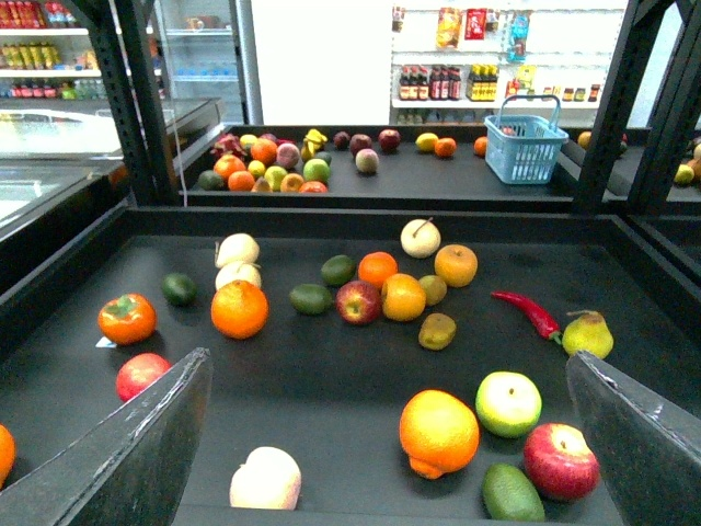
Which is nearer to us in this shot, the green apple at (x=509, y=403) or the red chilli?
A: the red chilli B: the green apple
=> B
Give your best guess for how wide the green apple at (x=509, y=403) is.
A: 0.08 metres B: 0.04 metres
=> A
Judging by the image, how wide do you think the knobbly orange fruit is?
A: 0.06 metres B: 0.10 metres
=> B
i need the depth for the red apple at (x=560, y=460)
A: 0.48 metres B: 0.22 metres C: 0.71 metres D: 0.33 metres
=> A
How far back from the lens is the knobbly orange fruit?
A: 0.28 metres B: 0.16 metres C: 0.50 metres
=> C
